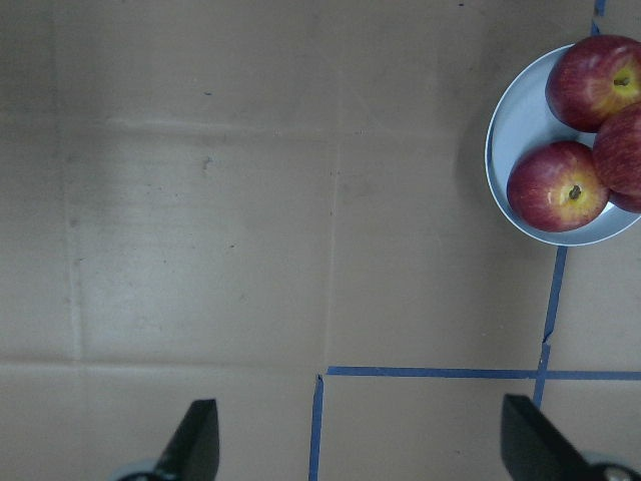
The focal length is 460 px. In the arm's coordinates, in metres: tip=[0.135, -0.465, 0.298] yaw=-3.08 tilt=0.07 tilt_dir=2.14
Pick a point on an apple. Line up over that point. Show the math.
Apple: at (595, 79)
Where the gripper would land: (325, 252)
Error right in the image ≈ 0.211 m
Error up in the image ≈ 0.147 m
Image right, in the arm's axes = (cos(yaw), sin(yaw)) = (cos(-3.08), sin(-3.08)) = (-0.998, -0.062)
Image up, in the arm's axes = (-sin(yaw), cos(yaw)) = (0.062, -0.998)
Move = error right × image right + error up × image up = 0.211 × (-0.998, -0.062) + 0.147 × (0.062, -0.998) = (-0.201, -0.160) m
Goal = tip + move = (0.135, -0.465) + (-0.201, -0.160) = (-0.066, -0.625) m
Distance to move = √((-0.201)² + (-0.160)²) = 0.257 m
Lined up before the move (within 0.02 m)? 0.257 ≥ 0.02, so no
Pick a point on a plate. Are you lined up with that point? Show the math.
Plate: at (524, 124)
Where the gripper would land: (325, 252)
Error right in the image ≈ 0.188 m
Error up in the image ≈ 0.119 m
Image right, in the arm's axes = (cos(yaw), sin(yaw)) = (cos(-3.08), sin(-3.08)) = (-0.998, -0.062)
Image up, in the arm's axes = (-sin(yaw), cos(yaw)) = (0.062, -0.998)
Move = error right × image right + error up × image up = 0.188 × (-0.998, -0.062) + 0.119 × (0.062, -0.998) = (-0.180, -0.130) m
Goal = tip + move = (0.135, -0.465) + (-0.180, -0.130) = (-0.045, -0.595) m
Distance to move = √((-0.180)² + (-0.130)²) = 0.222 m
Lined up (within 0.02 m)? 0.222 ≥ 0.02, so no
